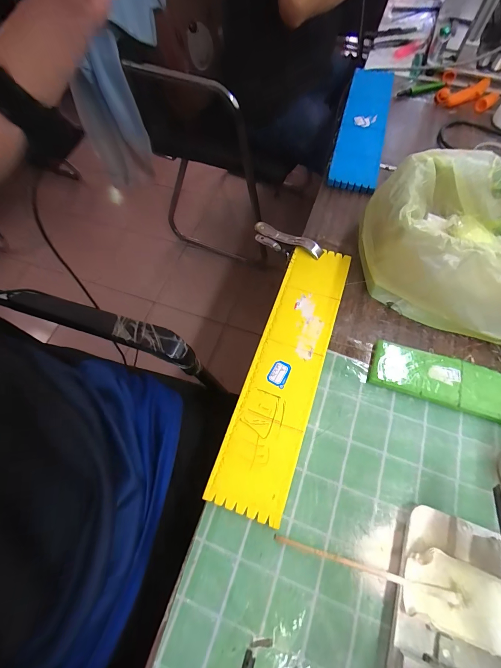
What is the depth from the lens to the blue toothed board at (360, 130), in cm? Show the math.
Edge pixels: (369, 70), (350, 190)
Actual span across the line of sight ≈ 22.6 cm
Span in the image = √((369 − 350)² + (190 − 70)²) = 121 px
Focal length ≈ 300 px
Distance = focal length × actual span / span in the image = 300 × 22.6 / 121 = 56.0 cm
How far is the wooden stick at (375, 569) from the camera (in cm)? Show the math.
Edge pixels: (275, 539), (454, 596)
Actual span across the line of sight ≈ 17.3 cm
Span in the image = √((454 − 275)² + (596 − 539)²) = 188 px
Distance = focal length × actual span / span in the image = 300 × 17.3 / 188 = 27.6 cm
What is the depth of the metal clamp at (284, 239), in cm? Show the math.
Edge pixels: (254, 229), (322, 254)
Actual span across the line of sight ≈ 11.2 cm
Span in the image = √((322 − 254)² + (254 − 229)²) = 72 px
Distance = focal length × actual span / span in the image = 300 × 11.2 / 72 = 46.7 cm
